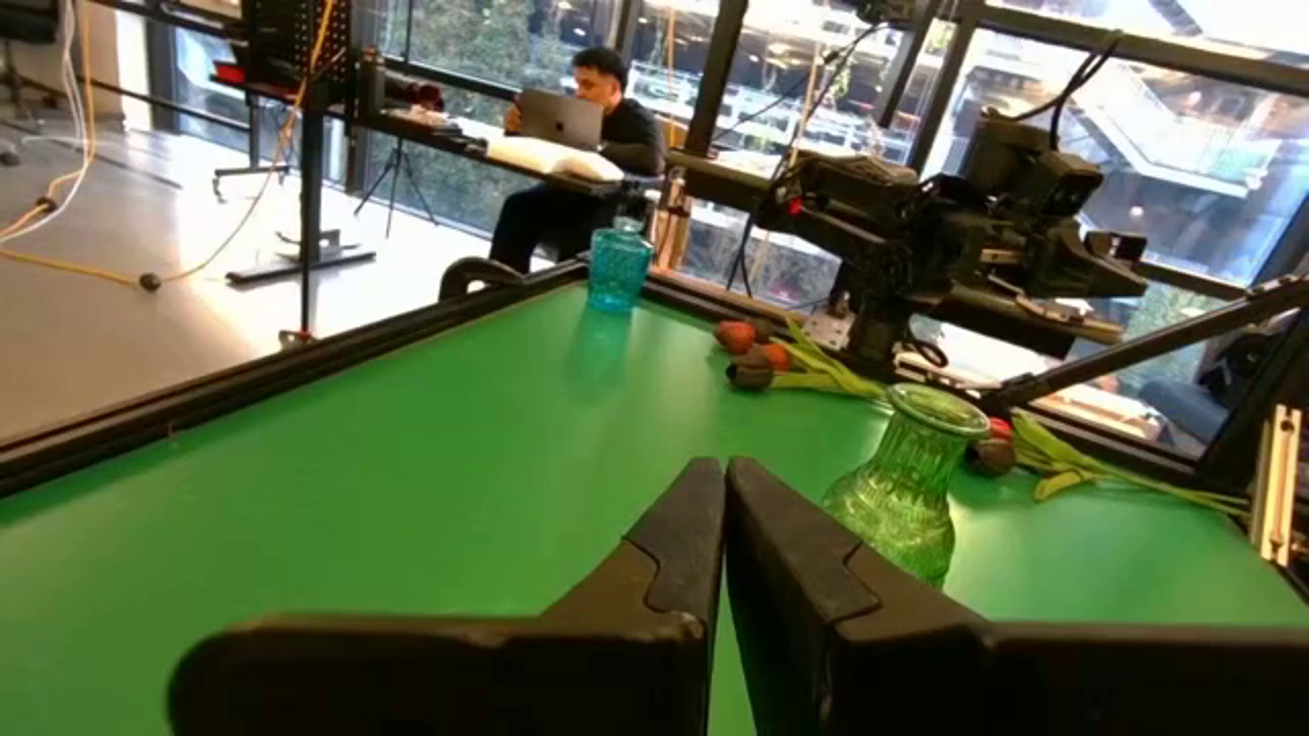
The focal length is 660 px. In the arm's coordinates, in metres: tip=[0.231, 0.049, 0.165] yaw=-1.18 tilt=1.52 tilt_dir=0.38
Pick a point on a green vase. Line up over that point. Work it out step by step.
Green vase: at (888, 501)
Going straight down, the gripper lands: below the image
Offset right in the image ≈ 0.134 m
Offset up in the image ≈ 0.196 m
Image right, in the arm's axes = (cos(yaw), sin(yaw)) = (cos(-1.18), sin(-1.18)) = (0.381, -0.925)
Image up, in the arm's axes = (-sin(yaw), cos(yaw)) = (0.925, 0.381)
Move = offset right × image right + offset up × image up = 0.134 × (0.381, -0.925) + 0.196 × (0.925, 0.381) = (0.232, -0.049) m
New position = tip + move = (0.231, 0.049) + (0.232, -0.049) = (0.463, 0.000) m
Distance to move = √(0.232² + (-0.049)²) = 0.237 m
Lined up to begin with (within 0.02 m)? 0.237 ≥ 0.02, so no
